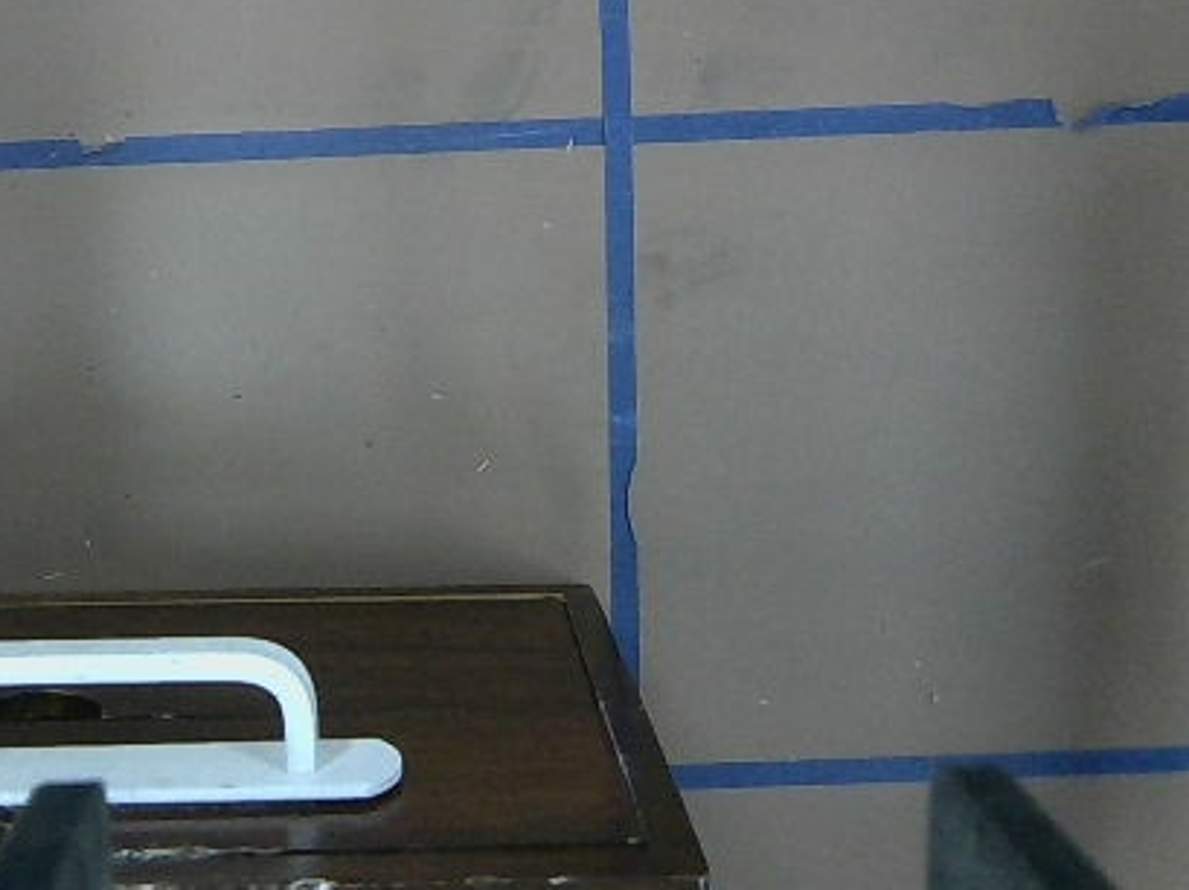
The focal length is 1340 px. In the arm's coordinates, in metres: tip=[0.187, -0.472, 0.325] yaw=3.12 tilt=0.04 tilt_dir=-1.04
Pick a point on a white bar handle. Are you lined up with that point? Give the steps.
White bar handle: pixel (27, 658)
Going straight down, the gripper lands at: (468, 420)
Gap right in the image ≈ -0.111 m
Gap up in the image ≈ -0.035 m
Image right, in the arm's axes = (cos(yaw), sin(yaw)) = (cos(3.12), sin(3.12)) = (-1.000, 0.022)
Image up, in the arm's axes = (-sin(yaw), cos(yaw)) = (-0.022, -1.000)
Move = gap right · image right + gap up · image up = -0.111 · (-1.000, 0.022) + (-0.035) · (-0.022, -1.000) = (0.112, 0.033) m
Goal = tip + move = (0.187, -0.472) + (0.112, 0.033) = (0.299, -0.439) m
Length of the move = √(0.112² + 0.033²) = 0.117 m
Lined up (within 0.02 m)? 0.117 ≥ 0.02, so no
